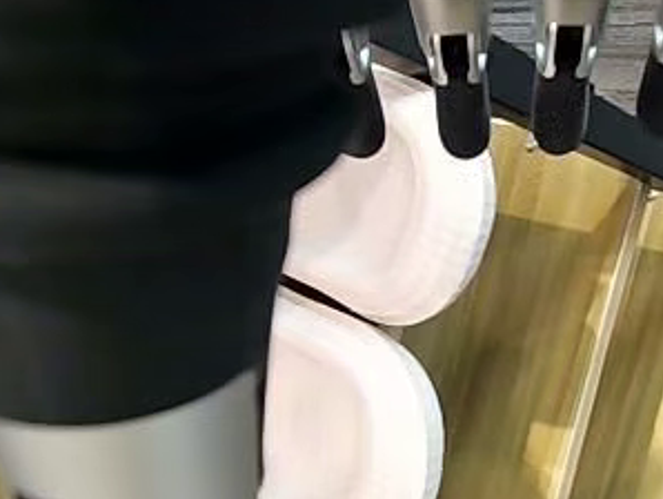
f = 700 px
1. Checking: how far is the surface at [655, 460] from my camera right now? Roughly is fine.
21 in
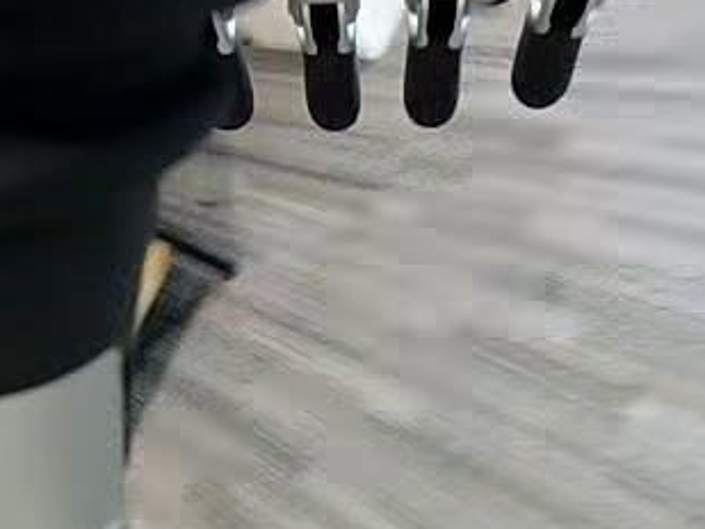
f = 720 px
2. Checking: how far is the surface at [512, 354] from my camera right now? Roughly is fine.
28 in
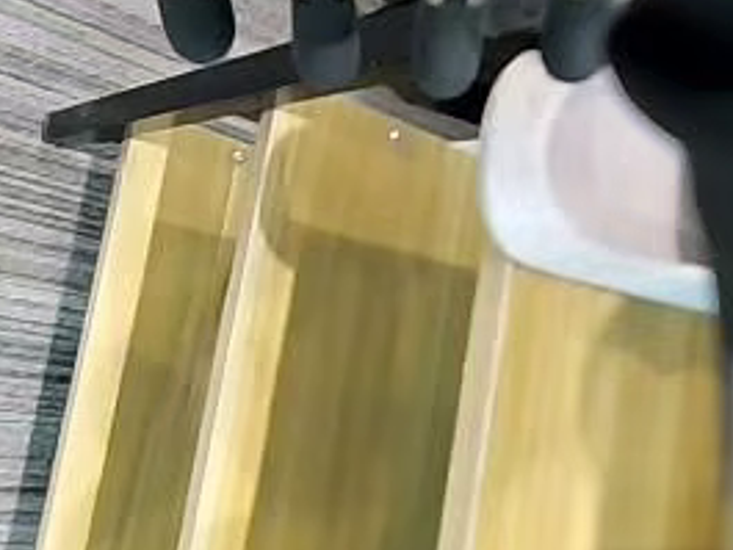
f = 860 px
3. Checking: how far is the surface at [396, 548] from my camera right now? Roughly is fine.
20 in
